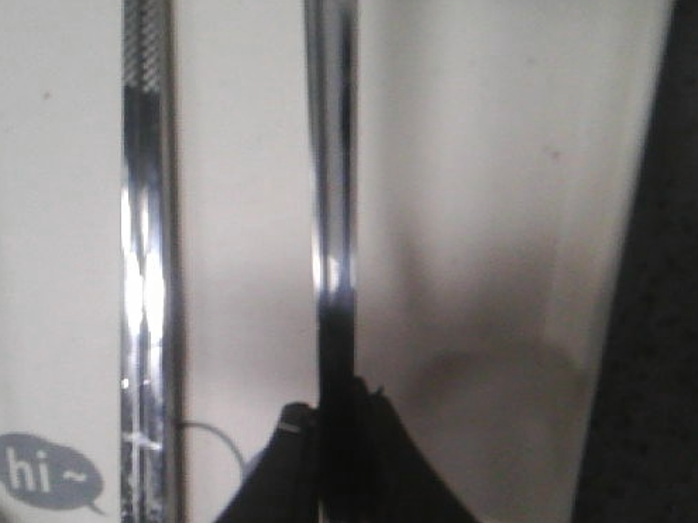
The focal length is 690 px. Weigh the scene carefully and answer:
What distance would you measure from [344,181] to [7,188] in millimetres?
77

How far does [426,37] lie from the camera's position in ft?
0.395

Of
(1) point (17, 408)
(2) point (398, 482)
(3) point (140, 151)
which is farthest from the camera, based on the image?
(1) point (17, 408)

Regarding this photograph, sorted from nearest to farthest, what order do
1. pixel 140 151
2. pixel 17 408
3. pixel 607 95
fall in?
pixel 607 95 → pixel 140 151 → pixel 17 408

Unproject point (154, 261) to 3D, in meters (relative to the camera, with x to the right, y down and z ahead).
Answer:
(-0.041, 0.000, 0.144)

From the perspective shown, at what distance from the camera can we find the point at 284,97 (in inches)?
5.09

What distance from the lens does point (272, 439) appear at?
98mm

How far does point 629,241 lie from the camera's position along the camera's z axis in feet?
0.391

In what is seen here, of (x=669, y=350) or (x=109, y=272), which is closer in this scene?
(x=669, y=350)

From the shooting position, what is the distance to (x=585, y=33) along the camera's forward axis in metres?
0.113

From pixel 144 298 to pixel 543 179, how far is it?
0.084 meters

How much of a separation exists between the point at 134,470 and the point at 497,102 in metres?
0.110

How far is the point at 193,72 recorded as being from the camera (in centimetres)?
13.3

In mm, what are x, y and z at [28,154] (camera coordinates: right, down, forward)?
(-68, -23, 147)

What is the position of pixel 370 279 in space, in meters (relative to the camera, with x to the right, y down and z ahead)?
(0.004, 0.003, 0.132)

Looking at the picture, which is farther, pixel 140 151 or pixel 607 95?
pixel 140 151

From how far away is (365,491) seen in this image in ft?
0.355

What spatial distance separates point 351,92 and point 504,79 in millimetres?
26

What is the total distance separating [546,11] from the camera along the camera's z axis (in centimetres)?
11.5

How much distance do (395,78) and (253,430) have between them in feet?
0.251

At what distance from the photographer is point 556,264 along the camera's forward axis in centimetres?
12.1

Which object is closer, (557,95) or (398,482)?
(398,482)

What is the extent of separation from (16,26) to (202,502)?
10.8 cm
